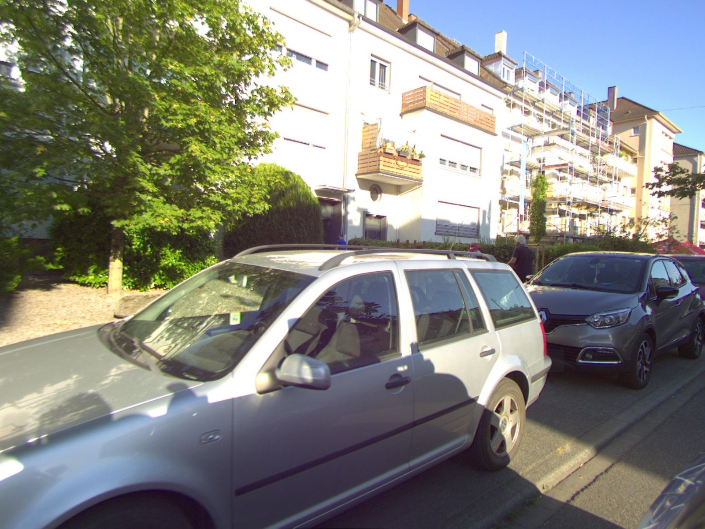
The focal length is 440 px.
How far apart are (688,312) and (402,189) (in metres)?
14.5

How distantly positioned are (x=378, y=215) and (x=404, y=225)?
49.7 inches

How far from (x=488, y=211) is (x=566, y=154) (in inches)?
398

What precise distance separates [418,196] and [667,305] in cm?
1425

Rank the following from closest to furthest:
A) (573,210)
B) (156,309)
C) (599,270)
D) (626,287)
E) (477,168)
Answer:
(156,309), (626,287), (599,270), (477,168), (573,210)

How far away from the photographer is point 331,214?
59.1 feet

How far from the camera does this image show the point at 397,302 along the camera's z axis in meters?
3.57

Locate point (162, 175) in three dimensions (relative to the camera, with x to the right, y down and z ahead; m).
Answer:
(-3.36, -1.51, 7.61)

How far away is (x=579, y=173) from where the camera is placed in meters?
28.7

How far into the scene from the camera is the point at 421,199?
63.3ft

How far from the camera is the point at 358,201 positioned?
18.6 metres

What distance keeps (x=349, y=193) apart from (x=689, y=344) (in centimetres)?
1319

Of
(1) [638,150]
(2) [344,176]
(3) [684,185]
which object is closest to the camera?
(3) [684,185]

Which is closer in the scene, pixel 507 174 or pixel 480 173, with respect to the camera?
pixel 480 173

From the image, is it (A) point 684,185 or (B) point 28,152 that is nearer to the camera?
(B) point 28,152

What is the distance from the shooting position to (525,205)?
25618 millimetres

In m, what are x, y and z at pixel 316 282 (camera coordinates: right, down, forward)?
(-0.18, 0.09, 2.19)

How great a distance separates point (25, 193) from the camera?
5792 millimetres

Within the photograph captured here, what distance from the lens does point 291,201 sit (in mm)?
12523

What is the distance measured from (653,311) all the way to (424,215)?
14.4 meters

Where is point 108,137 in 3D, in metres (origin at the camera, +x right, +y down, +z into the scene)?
(-3.30, -1.65, 5.79)

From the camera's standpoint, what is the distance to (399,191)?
2014cm

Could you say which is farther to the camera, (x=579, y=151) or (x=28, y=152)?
(x=579, y=151)
